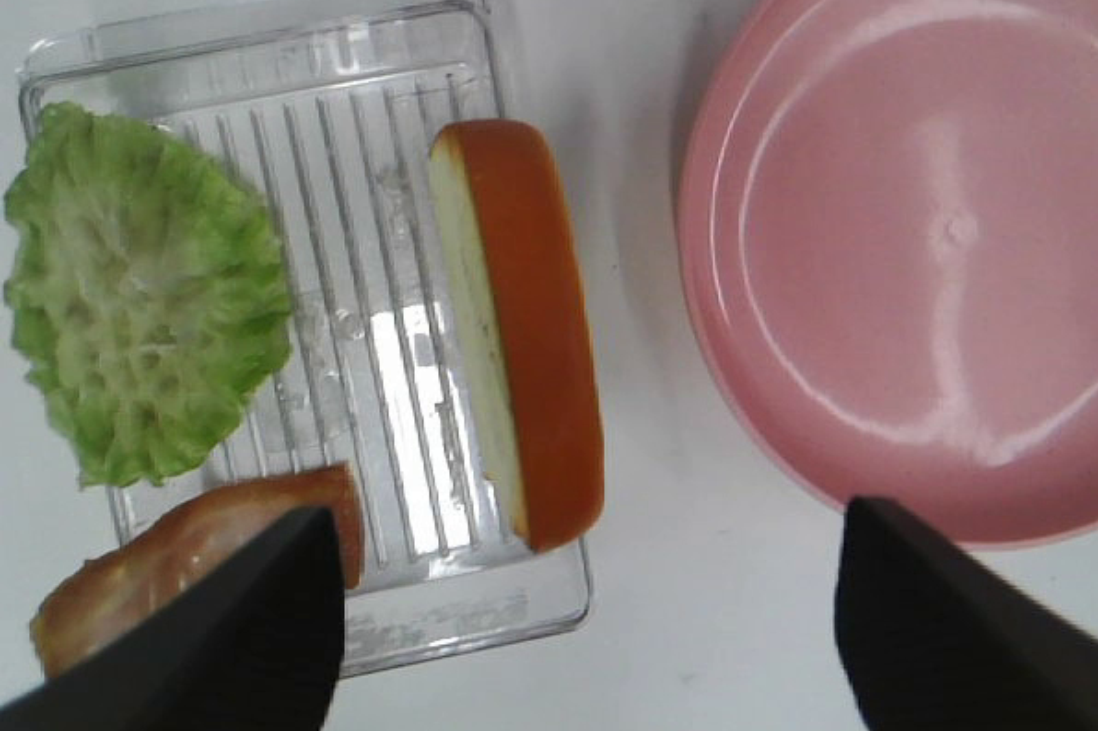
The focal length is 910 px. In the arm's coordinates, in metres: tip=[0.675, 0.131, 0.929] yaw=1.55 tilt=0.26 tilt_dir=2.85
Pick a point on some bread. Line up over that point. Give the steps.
Bread: pixel (525, 330)
Going straight down, the gripper lands at: (556, 447)
Gap right in the picture ≈ -0.006 m
Gap up in the picture ≈ 0.024 m
Picture right, in the arm's axes = (cos(yaw), sin(yaw)) = (cos(1.55), sin(1.55)) = (0.021, 1.000)
Picture up, in the arm's axes = (-sin(yaw), cos(yaw)) = (-1.000, 0.021)
Move = gap right × picture right + gap up × picture up = -0.006 × (0.021, 1.000) + 0.024 × (-1.000, 0.021) = (-0.024, -0.005) m
Target = tip + move = (0.675, 0.131) + (-0.024, -0.005) = (0.651, 0.126) m
Distance to move = √((-0.024)² + (-0.005)²) = 0.025 m
Lined up to begin with (within 0.02 m)? 0.025 ≥ 0.02, so no
